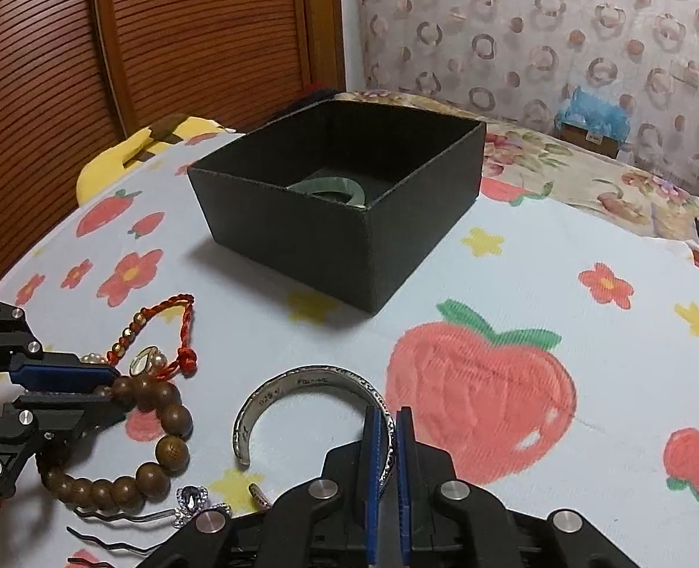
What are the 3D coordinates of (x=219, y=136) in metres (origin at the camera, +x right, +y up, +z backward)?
(-0.167, 0.190, -0.413)

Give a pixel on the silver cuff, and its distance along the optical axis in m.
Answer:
[307,403], 0.136 m

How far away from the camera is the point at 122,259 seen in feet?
0.78

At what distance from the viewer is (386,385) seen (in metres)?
0.14

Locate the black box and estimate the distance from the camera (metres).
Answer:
(343, 205), 0.131 metres

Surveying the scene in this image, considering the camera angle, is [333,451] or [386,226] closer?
[333,451]

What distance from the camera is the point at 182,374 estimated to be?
154 mm

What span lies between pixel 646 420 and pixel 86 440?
10.20 inches

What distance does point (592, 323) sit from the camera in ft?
0.48

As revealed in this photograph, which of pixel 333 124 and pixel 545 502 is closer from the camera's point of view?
pixel 545 502

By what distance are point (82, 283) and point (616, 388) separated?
34.7 cm

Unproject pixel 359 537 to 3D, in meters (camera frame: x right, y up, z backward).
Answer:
(0.001, -0.053, -0.063)

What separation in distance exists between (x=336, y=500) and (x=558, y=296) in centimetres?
14.9

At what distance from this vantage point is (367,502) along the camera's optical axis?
7.2 centimetres

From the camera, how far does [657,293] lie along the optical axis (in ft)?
0.51

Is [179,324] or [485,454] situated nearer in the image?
[485,454]

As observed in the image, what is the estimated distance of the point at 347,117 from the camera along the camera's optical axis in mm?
249

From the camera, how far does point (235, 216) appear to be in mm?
187

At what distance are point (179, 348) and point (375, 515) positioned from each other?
12.3 centimetres
